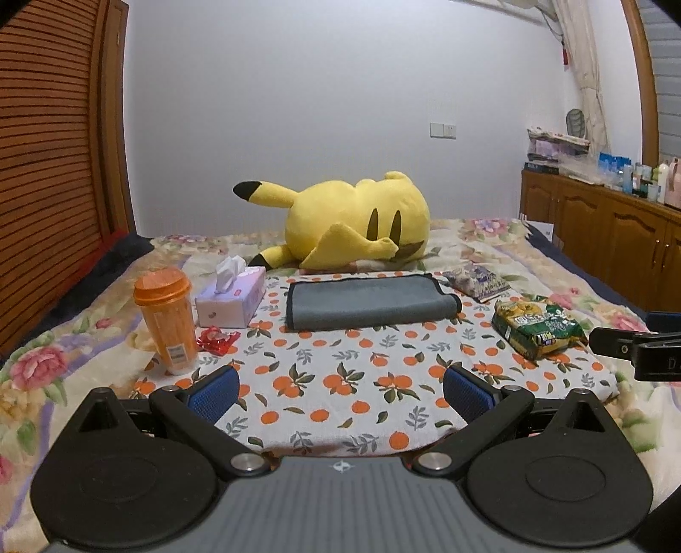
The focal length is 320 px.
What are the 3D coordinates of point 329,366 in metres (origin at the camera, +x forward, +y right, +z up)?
(0.425, -0.015, -0.123)

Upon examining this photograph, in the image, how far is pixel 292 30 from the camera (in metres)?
1.44

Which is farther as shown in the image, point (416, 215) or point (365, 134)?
point (365, 134)

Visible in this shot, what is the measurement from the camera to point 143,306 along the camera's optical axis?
34.7 cm

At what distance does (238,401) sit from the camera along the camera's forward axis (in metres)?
0.35

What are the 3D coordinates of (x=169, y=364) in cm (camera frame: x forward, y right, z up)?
(39.0, -24.2, -12.1)

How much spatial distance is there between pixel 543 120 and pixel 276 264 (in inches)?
81.96

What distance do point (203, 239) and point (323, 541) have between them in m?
1.15

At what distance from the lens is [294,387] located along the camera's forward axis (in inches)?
15.11

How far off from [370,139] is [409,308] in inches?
58.23

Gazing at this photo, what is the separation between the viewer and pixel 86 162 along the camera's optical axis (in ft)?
2.26

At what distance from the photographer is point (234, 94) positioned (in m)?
1.57

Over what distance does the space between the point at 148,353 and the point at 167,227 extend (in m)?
1.65

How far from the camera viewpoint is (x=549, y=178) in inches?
60.35

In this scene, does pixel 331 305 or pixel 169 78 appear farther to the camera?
pixel 169 78

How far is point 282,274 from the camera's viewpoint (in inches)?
31.41

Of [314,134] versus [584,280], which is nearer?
[584,280]

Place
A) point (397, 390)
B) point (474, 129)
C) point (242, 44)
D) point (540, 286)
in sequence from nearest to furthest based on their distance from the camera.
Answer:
point (397, 390) < point (540, 286) < point (242, 44) < point (474, 129)

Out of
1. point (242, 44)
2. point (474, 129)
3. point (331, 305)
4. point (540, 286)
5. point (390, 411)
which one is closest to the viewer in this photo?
point (390, 411)

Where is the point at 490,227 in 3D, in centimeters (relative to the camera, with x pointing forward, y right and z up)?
(113.4, 58.4, 19.9)

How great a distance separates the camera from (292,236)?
0.81m

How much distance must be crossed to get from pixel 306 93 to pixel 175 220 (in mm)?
1126

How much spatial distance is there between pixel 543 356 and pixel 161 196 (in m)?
2.08
